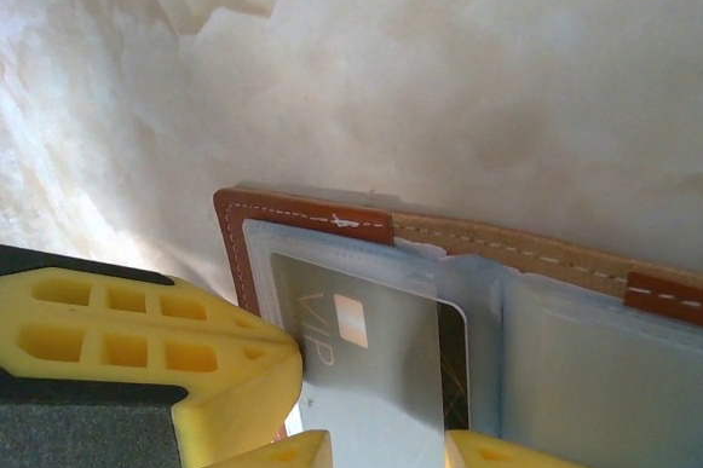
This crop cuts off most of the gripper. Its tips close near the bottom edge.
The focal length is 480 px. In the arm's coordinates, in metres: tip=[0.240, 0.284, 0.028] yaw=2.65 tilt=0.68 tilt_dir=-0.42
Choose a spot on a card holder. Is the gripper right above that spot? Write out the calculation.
Card holder: pixel (633, 370)
Where the gripper would land: (421, 421)
Gap right in the image ≈ 0.034 m
Gap up in the image ≈ 0.030 m
Image right, in the arm's axes = (cos(yaw), sin(yaw)) = (cos(2.65), sin(2.65)) = (-0.882, 0.472)
Image up, in the arm's axes = (-sin(yaw), cos(yaw)) = (-0.472, -0.882)
Move = gap right × image right + gap up × image up = 0.034 × (-0.882, 0.472) + 0.030 × (-0.472, -0.882) = (-0.044, -0.010) m
Goal = tip + move = (0.240, 0.284) + (-0.044, -0.010) = (0.196, 0.274) m
Length of the move = √((-0.044)² + (-0.010)²) = 0.045 m
Lined up (within 0.02 m)? 0.045 ≥ 0.02, so no
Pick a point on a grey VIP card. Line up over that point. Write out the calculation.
Grey VIP card: pixel (385, 354)
Where the gripper would land: (421, 421)
Gap right in the image ≈ -0.010 m
Gap up in the image ≈ 0.013 m
Image right, in the arm's axes = (cos(yaw), sin(yaw)) = (cos(2.65), sin(2.65)) = (-0.882, 0.472)
Image up, in the arm's axes = (-sin(yaw), cos(yaw)) = (-0.472, -0.882)
Move = gap right × image right + gap up × image up = -0.010 × (-0.882, 0.472) + 0.013 × (-0.472, -0.882) = (0.003, -0.016) m
Goal = tip + move = (0.240, 0.284) + (0.003, -0.016) = (0.243, 0.268) m
Length of the move = √(0.003² + (-0.016)²) = 0.016 m
Lined up before moving (within 0.02 m)? 0.016 < 0.02, so yes
